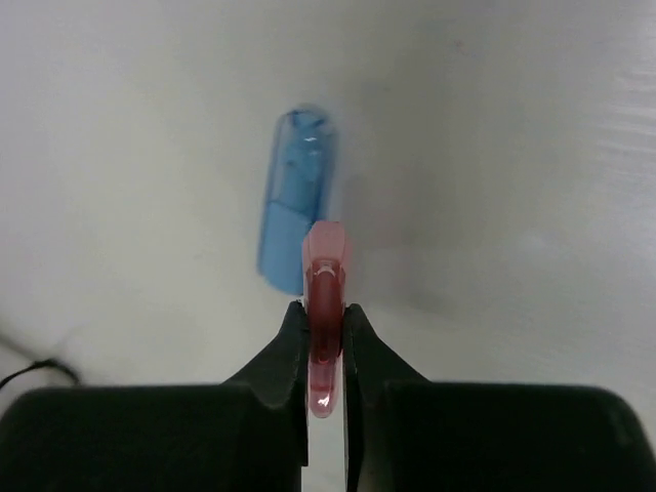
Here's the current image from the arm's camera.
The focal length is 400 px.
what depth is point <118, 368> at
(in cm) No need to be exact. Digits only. 40
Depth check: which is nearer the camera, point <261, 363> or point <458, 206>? point <261, 363>
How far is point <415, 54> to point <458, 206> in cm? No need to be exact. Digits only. 5
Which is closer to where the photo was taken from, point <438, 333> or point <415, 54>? point <415, 54>
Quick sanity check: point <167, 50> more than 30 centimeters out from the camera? Nope
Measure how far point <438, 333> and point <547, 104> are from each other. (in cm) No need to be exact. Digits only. 10
